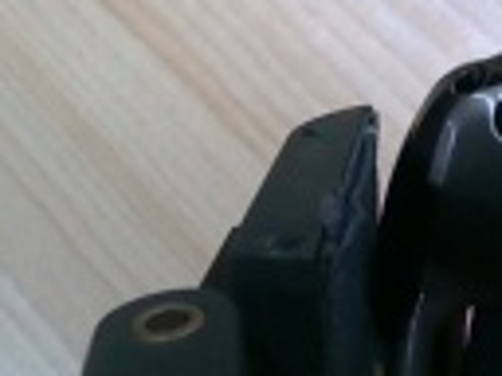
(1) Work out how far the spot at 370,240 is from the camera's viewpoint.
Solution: 9.2 centimeters
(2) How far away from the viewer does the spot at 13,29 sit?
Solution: 25.2 centimeters
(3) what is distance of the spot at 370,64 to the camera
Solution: 22.4 centimeters
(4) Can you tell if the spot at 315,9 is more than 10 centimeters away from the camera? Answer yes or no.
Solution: yes
